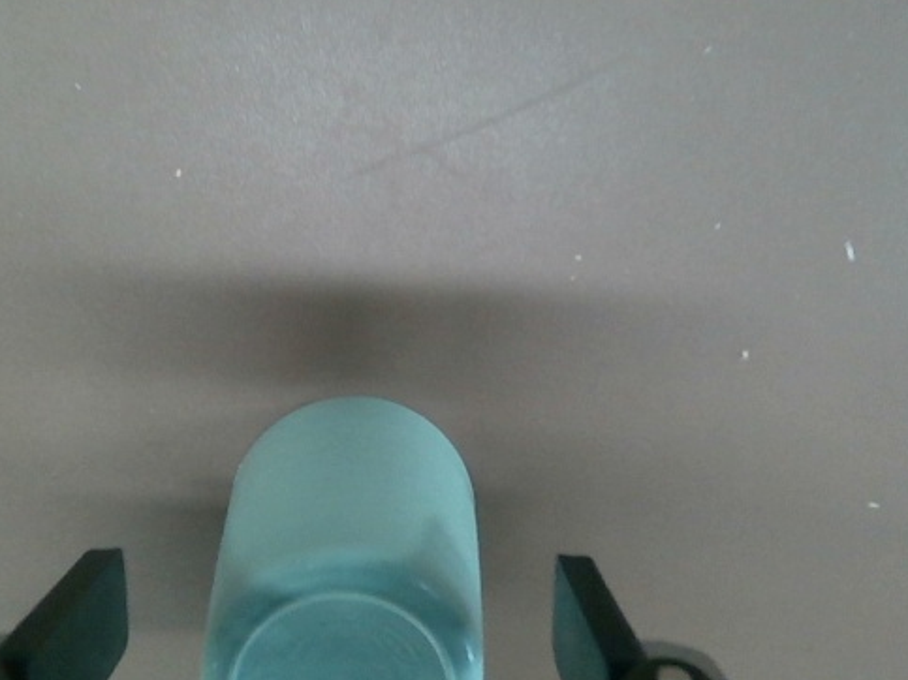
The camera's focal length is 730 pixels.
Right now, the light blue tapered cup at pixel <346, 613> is 0.03 meters from the gripper tips.
